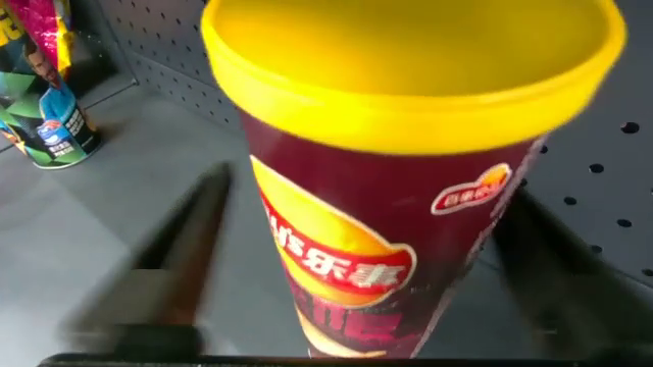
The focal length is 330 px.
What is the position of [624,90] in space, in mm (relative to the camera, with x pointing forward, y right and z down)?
(149, 131, -42)

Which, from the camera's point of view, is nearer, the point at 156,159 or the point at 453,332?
the point at 453,332

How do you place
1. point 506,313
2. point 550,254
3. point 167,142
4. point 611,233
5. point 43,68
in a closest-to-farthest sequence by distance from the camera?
point 550,254, point 611,233, point 506,313, point 43,68, point 167,142

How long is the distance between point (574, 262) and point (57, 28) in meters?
0.518

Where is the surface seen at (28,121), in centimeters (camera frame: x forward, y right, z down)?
(29.6, -26.6, -5.6)

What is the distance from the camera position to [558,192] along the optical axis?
0.191 metres

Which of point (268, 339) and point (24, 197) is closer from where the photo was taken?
point (268, 339)

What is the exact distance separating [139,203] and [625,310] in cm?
33.0

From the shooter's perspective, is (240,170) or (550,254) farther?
(240,170)

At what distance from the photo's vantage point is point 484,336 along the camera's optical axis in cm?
22.0

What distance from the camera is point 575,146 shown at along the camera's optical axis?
0.571 ft

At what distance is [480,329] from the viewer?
22.3cm

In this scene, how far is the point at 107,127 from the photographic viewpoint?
1.248 feet

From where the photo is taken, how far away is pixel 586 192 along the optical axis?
0.600ft

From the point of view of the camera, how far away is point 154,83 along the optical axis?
41.1cm

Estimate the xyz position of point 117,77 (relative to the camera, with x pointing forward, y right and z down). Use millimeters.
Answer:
(444, -279, -142)

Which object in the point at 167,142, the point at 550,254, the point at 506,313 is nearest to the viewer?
the point at 550,254

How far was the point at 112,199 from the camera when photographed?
309 mm

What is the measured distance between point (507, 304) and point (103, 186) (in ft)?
1.183

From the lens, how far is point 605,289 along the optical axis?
0.238 feet

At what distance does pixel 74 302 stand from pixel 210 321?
0.340 feet

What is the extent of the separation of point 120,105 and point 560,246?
463mm

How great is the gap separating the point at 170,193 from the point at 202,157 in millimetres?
51
